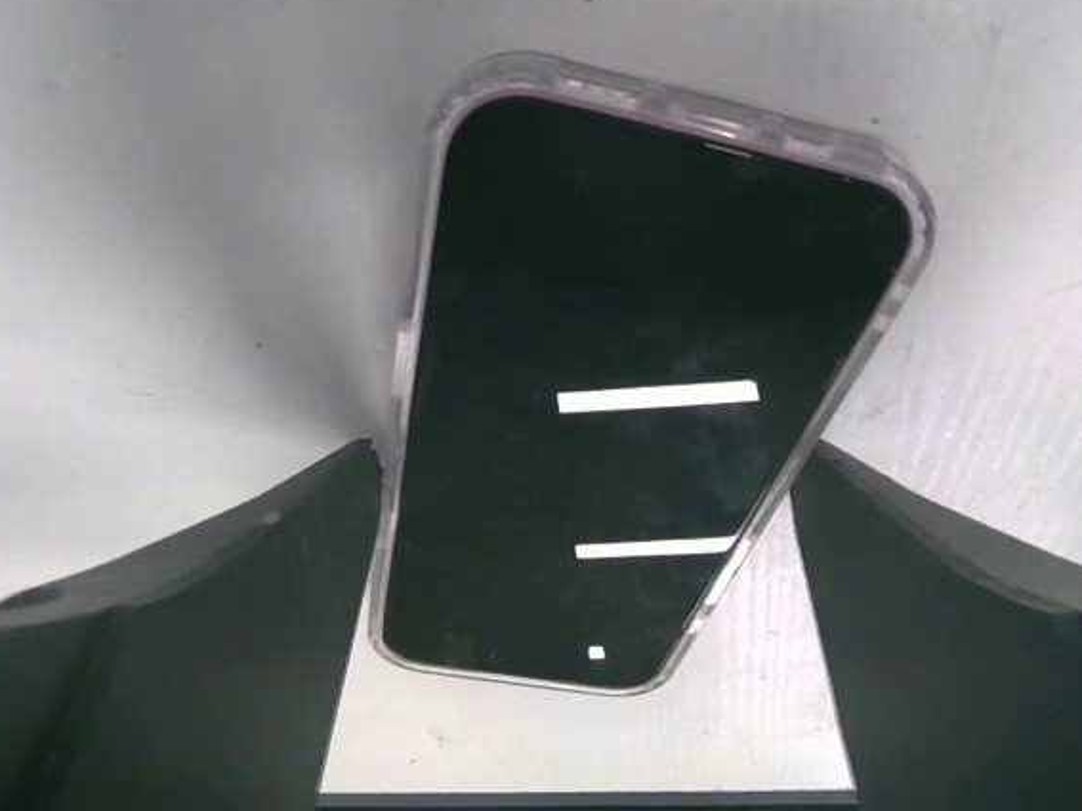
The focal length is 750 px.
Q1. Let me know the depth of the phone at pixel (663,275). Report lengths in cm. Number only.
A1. 11.2

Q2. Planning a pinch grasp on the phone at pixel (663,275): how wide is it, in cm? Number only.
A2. 7.4

